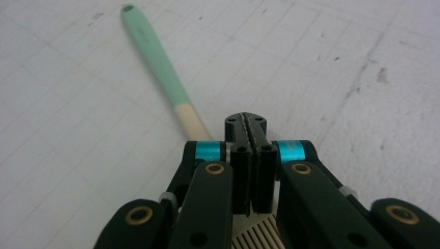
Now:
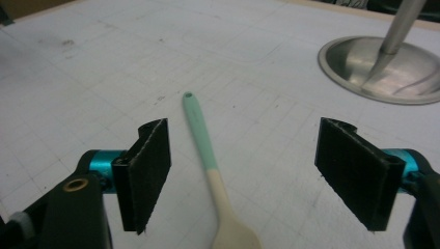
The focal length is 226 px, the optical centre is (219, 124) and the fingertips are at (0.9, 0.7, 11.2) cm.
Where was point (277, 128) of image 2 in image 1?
[263, 44]
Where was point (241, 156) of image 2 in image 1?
[207, 91]
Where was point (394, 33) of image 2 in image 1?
out of view
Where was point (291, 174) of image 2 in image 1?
[279, 114]
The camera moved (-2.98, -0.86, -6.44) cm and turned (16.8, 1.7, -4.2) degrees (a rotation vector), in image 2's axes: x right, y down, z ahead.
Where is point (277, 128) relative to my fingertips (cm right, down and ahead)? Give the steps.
In image 1: (263, 44)
Lens distortion: small
With the camera's turn undone = (263, 44) rotated by (-16.8, -1.7, 4.2) degrees = (257, 116)
Disparity in x = 257 - 277 = -20 px
Pixels from centre = 257 - 219 = 38 px
Depth = (focal length · move right - pixels from centre · move ahead) / disparity = (226 · (-2.98) - 38 · (-6.44)) / (-20) = (-673.48 - (-244.72)) / (-20) = -428.76 / (-20) = 21.4 cm
Right of the camera = (x - centre x) · depth / focal length = (277 - 219) · 21.4 / 226 = 5.5 cm
Down from the camera = (y - centre y) · depth / focal length = (128 - 124) · 21.4 / 226 = 0.4 cm
Offset = (right, down, depth) - fingertips = (5.5, 0.4, 21.4) - (0.9, 0.7, 11.2) = (4.6, -0.3, 10.2) cm
Between the fingers? no
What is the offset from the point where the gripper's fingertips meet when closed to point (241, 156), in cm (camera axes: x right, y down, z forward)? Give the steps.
In image 1: (207, 91)
Lens distortion: small
With the camera's turn undone = (207, 91) rotated by (-16.8, -1.7, 4.2) degrees = (200, 157)
Disparity in x = 200 - 241 = -41 px
Pixels from centre = 200 - 219 = -19 px
Depth = (focal length · move right - pixels from centre · move ahead) / disparity = (226 · (-2.98) - (-19) · (-6.44)) / (-41) = (-673.48 - 122.36) / (-41) = -795.84 / (-41) = 19.4 cm
Right of the camera = (x - centre x) · depth / focal length = (241 - 219) · 19.4 / 226 = 1.9 cm
Down from the camera = (y - centre y) · depth / focal length = (156 - 124) · 19.4 / 226 = 2.7 cm
Offset = (right, down, depth) - fingertips = (1.9, 2.7, 19.4) - (0.9, 0.7, 11.2) = (1.0, 2.0, 8.2) cm
Between the fingers? no
